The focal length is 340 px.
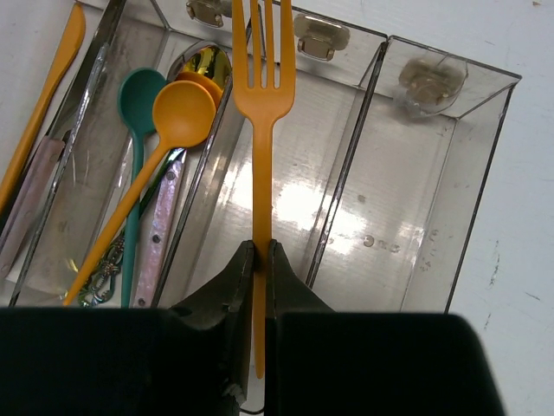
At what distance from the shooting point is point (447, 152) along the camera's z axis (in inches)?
10.00

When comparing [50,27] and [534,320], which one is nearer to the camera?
[534,320]

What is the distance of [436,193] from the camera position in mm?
252

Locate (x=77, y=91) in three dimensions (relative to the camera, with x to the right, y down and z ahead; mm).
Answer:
(-145, -89, 244)

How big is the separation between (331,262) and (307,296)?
166 millimetres

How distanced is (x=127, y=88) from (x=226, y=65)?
7.0cm

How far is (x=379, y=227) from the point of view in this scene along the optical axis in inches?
9.86

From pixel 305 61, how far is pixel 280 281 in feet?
0.651

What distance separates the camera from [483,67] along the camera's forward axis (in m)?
0.191

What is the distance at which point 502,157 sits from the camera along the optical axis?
0.254m

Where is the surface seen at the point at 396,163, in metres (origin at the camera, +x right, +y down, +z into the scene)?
(0.090, -0.037, 0.254)

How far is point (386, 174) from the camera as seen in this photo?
253 millimetres

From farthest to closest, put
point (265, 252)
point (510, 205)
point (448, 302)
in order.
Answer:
1. point (510, 205)
2. point (448, 302)
3. point (265, 252)

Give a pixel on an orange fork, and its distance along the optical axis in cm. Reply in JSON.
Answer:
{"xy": [261, 130], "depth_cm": 12.9}

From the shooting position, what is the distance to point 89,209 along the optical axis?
0.238 m

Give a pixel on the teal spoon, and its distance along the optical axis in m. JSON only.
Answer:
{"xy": [139, 96], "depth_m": 0.232}

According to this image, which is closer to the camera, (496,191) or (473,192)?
(473,192)

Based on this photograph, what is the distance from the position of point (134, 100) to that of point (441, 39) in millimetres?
234

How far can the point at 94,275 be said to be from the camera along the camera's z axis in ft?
0.807
